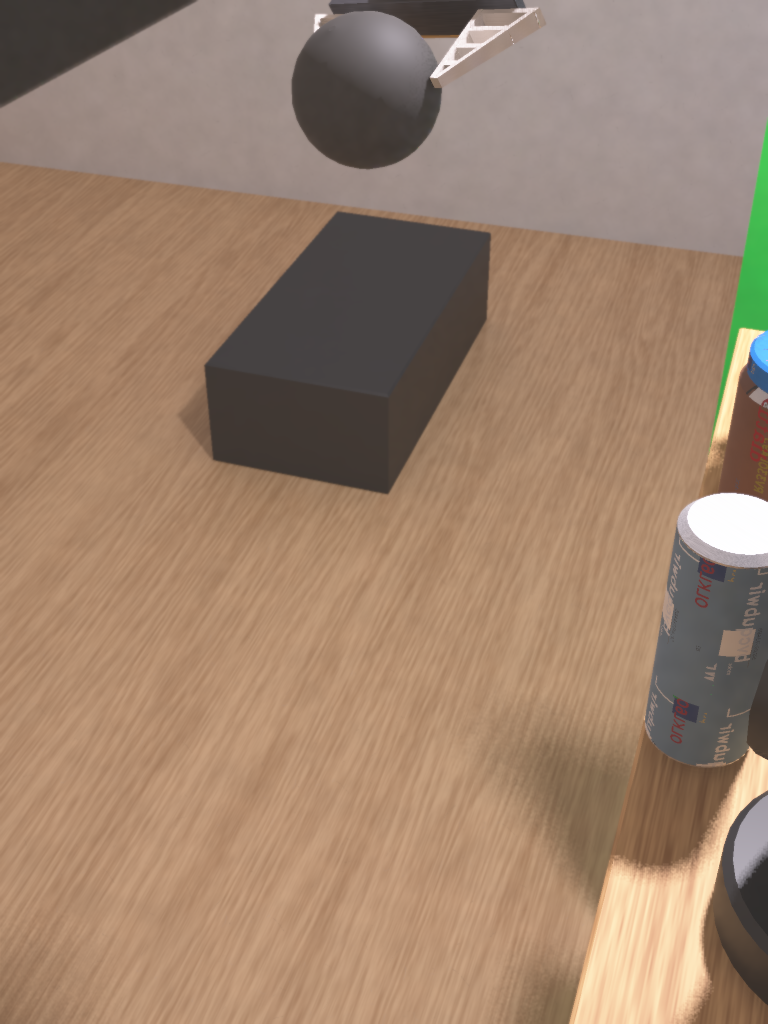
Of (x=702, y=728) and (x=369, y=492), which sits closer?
(x=702, y=728)

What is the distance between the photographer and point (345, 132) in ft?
2.074

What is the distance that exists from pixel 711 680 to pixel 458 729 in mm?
1349

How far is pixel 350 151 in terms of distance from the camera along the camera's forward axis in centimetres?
64.2

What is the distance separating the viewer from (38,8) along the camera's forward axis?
0.144m

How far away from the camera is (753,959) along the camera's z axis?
54.3cm

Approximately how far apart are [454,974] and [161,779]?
505 mm

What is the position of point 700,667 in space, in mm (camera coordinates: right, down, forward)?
(146, 72, 613)

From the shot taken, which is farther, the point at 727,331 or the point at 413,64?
the point at 727,331

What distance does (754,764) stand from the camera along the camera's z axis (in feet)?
2.153

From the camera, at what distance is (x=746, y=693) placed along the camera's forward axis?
2.042 feet

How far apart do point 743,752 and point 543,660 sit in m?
1.411

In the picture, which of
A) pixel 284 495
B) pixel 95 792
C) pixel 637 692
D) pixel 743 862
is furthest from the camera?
pixel 284 495

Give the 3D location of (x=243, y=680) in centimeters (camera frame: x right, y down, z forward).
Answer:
(-21.4, 25.6, 202.4)

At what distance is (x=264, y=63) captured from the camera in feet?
10.689

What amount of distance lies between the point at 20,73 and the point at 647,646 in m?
2.000

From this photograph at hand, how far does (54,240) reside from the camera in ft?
10.680
